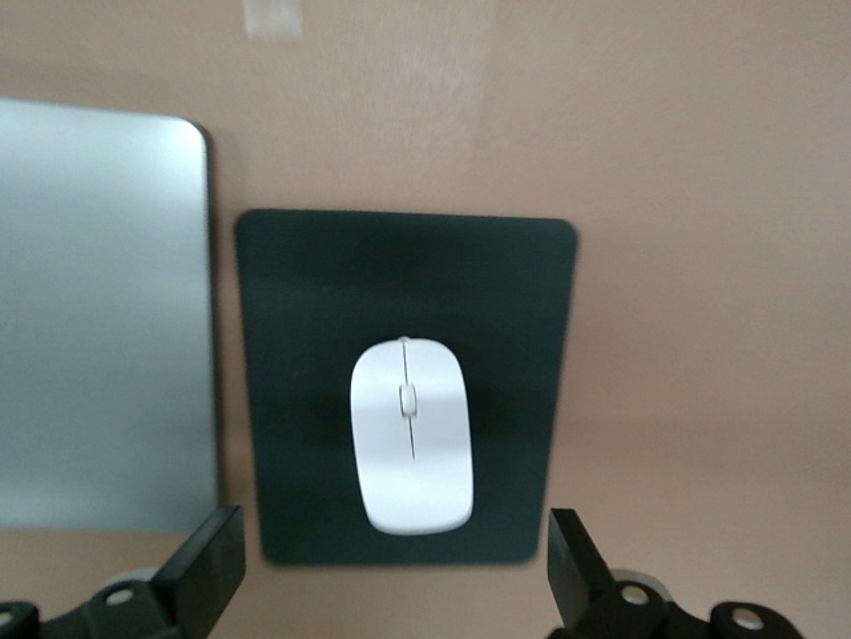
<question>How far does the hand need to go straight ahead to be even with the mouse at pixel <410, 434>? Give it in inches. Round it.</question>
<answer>3 in.</answer>
